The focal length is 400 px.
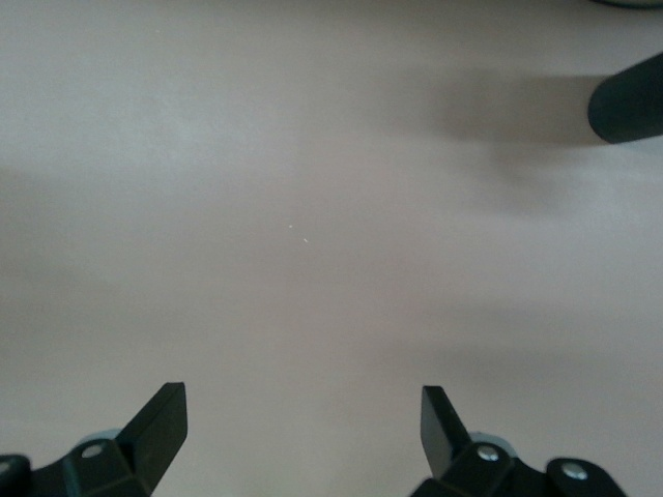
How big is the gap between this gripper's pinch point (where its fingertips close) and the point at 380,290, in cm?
44.8

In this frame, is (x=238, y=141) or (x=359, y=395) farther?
(x=359, y=395)

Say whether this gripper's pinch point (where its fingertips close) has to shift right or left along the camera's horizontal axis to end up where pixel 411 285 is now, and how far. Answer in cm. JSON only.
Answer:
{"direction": "right", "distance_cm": 12.7}

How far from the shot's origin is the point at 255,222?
1.952 feet

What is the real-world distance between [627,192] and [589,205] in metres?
0.056

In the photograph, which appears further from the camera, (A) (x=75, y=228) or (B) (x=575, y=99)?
(A) (x=75, y=228)

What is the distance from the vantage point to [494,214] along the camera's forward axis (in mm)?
586

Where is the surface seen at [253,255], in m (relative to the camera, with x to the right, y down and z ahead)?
(-0.121, 0.008, 0.602)

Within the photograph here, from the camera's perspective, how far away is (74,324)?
2.039ft

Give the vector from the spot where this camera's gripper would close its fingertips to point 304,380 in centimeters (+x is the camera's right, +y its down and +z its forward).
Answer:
(-3.6, 14.4, 46.2)

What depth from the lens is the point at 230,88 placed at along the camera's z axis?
572mm

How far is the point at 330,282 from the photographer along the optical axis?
60.4 cm

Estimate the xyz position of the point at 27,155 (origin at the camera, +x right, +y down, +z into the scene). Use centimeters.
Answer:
(-45.5, -14.0, 58.9)

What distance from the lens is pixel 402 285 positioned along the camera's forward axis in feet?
1.977

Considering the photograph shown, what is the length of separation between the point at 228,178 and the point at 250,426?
39.0 centimetres

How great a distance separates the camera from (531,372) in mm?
615

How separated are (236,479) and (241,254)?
0.374 metres

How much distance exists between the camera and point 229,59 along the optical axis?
1.859 ft

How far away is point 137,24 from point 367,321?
0.544m

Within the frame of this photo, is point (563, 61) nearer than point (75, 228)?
Yes

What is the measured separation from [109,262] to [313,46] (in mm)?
441

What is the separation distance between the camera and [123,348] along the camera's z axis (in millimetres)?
625

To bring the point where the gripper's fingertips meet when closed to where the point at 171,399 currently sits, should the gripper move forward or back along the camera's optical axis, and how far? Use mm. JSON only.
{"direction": "back", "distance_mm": 28}

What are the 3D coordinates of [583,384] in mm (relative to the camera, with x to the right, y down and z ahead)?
(387, 209, 616)

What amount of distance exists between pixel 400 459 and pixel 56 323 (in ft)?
1.918
